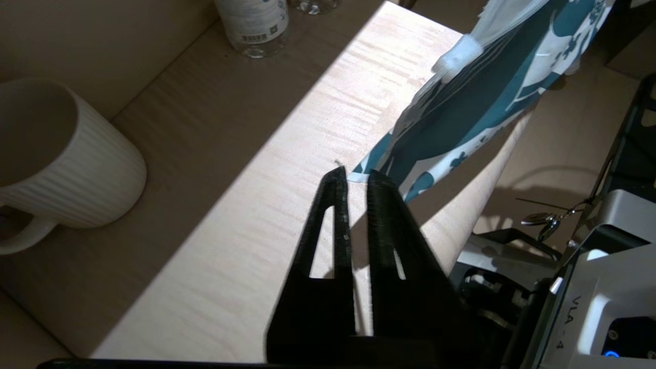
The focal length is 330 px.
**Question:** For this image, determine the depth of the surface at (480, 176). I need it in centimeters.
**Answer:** 31.5 cm

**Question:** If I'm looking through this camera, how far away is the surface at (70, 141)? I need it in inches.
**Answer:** 8.7 in

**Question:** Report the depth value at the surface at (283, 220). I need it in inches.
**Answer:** 11.7 in

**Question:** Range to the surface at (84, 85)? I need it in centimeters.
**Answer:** 29.9 cm

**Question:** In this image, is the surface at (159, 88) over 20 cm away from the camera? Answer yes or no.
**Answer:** yes

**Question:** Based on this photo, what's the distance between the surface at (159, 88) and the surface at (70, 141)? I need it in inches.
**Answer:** 6.0 in

